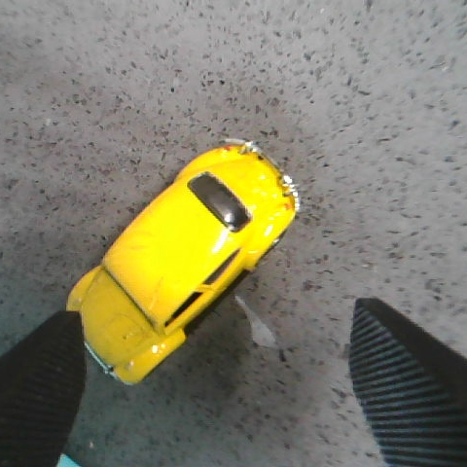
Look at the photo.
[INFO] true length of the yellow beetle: 10.8 centimetres
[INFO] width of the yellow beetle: 4.5 centimetres
